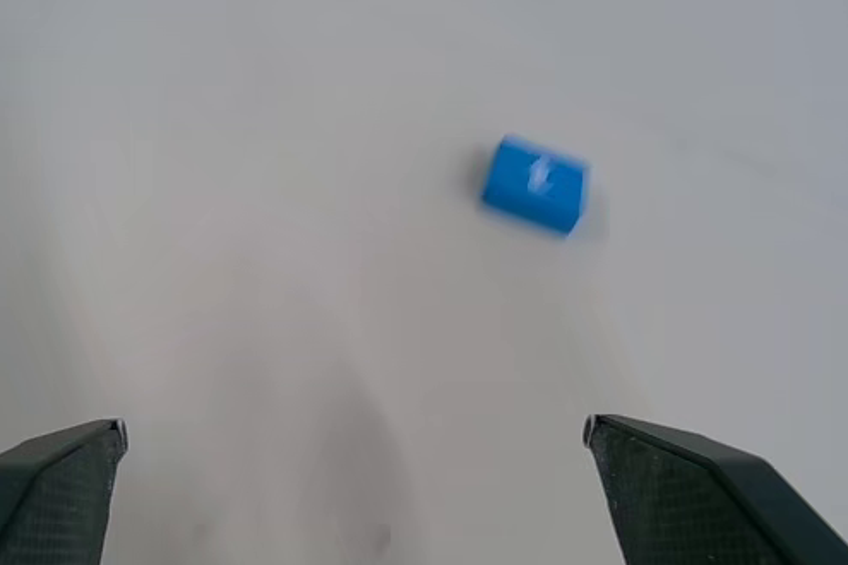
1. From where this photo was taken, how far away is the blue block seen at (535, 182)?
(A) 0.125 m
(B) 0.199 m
B
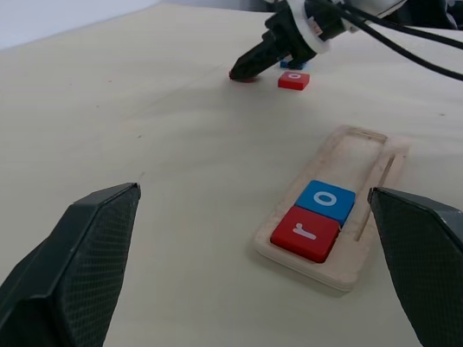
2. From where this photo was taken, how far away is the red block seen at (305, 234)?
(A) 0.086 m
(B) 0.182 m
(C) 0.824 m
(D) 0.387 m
B
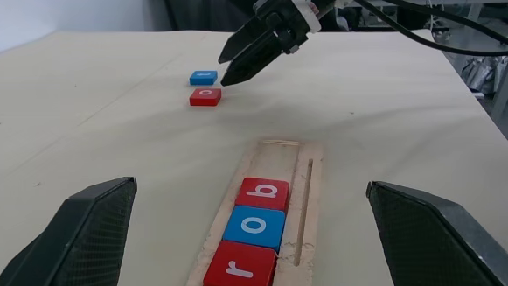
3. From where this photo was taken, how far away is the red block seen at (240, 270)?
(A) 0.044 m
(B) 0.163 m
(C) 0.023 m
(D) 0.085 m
B
